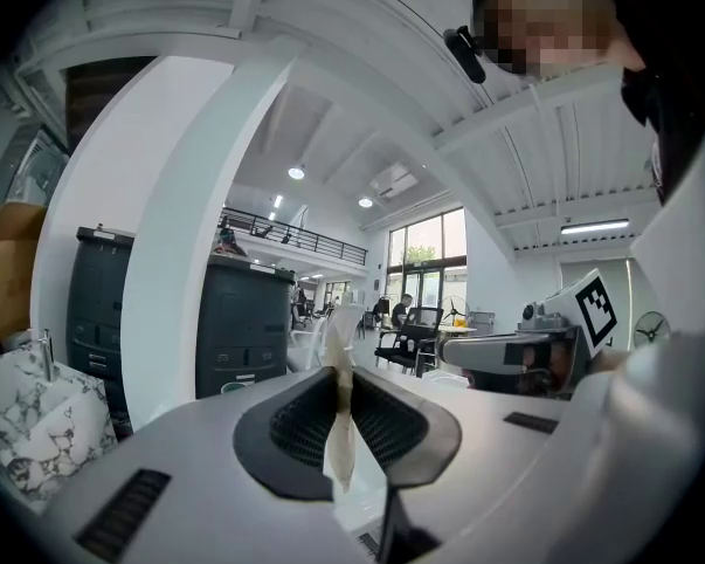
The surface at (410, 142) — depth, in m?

1.3 meters

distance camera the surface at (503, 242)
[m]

2.7 meters

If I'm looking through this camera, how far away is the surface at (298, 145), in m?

4.7 meters

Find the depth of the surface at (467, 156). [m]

1.5 meters

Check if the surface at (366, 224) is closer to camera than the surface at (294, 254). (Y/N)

N

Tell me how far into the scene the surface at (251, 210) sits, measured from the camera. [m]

5.5 meters

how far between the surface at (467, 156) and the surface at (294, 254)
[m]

5.6 meters

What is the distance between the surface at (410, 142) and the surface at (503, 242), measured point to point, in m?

2.7 meters

